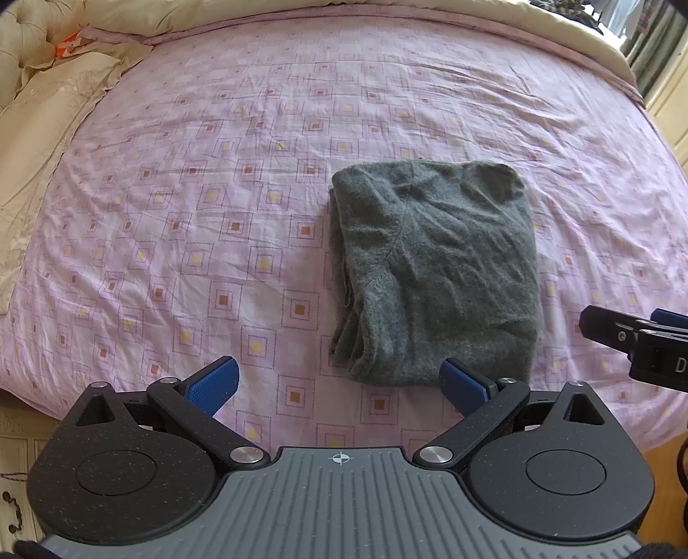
> How far from the camera would you say the surface at (464, 300) is? Reply in plain English.
It's about 27.7 cm away.
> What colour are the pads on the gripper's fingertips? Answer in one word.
Blue
> In this picture, how far from the camera is the surface at (414, 115)? Reply in plain English.
It's about 41.1 cm away.
> Distance of the point @ (434, 266) from the lens? Reply in plain English.
About 28.7 cm from the camera.
> What's the distance from my viewpoint to the bed @ (258, 128)? Reply in plain English.
Approximately 40.7 cm.
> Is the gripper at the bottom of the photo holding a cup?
No, the gripper at the bottom isn't holding a cup.
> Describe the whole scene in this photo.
A folded grey cloth item lies on a bed covered with a pale pink sheet patterned with small squares. Black robotic gripper arms with blue pads reach in from the bottom, and another black gripper part is visible at the right edge. A cream padded headboard or similar tufted surface appears in the upper left corner.
